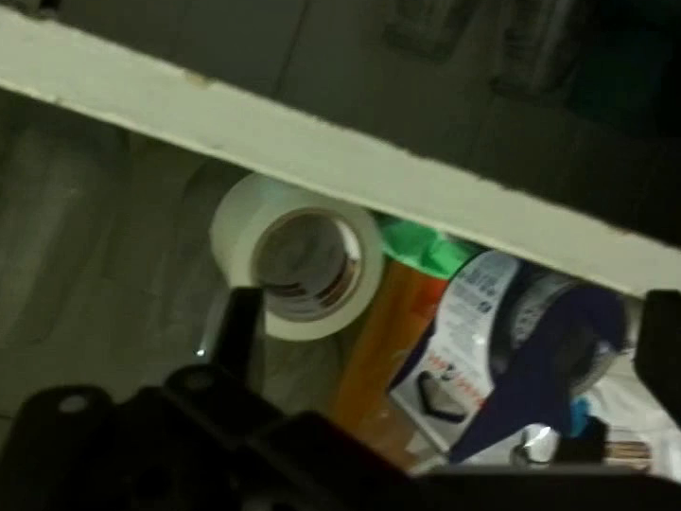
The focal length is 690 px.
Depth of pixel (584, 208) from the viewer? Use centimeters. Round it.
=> 58 cm
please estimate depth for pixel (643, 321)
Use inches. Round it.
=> 6 in
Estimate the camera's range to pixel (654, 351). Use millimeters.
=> 155 mm
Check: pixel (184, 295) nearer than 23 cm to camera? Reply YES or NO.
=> NO
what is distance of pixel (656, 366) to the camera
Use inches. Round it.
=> 6 in
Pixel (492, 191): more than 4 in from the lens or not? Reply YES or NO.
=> YES
